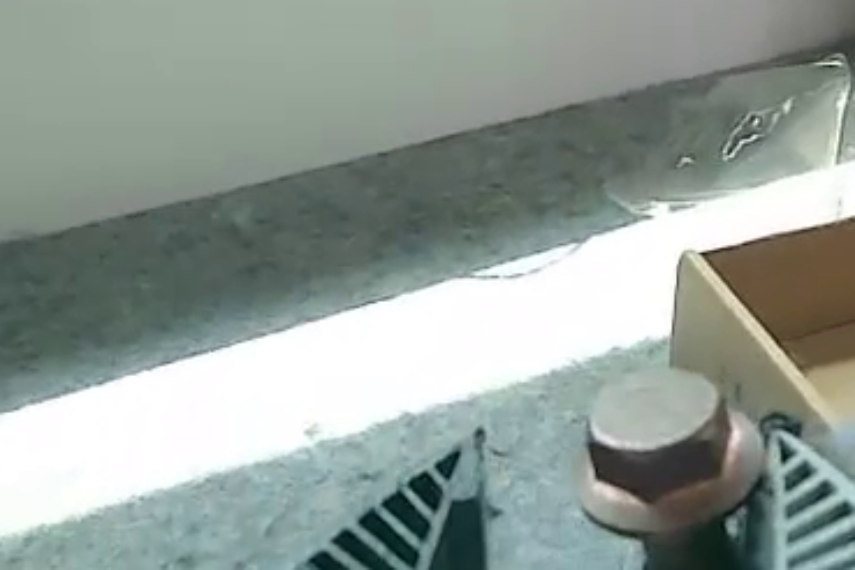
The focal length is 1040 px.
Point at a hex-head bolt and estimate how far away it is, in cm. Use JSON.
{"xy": [675, 462], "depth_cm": 10.7}
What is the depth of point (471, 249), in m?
0.444
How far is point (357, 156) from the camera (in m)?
0.512
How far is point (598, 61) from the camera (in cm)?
54.9
